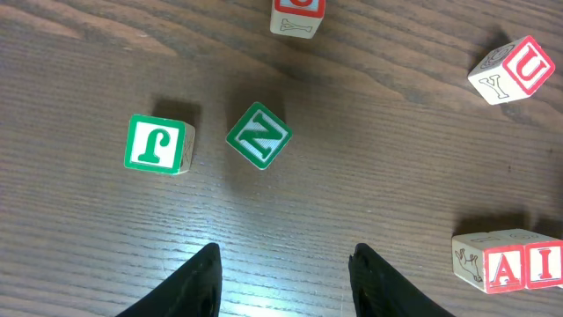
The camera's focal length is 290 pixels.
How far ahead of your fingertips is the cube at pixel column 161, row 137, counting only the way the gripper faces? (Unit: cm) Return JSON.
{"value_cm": 7.6}
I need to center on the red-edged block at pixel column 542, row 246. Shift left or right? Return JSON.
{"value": "right"}
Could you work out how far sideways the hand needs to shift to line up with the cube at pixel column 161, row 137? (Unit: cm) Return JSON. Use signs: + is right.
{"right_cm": -6.7}
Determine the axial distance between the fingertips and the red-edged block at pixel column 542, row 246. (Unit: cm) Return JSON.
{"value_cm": 7.3}
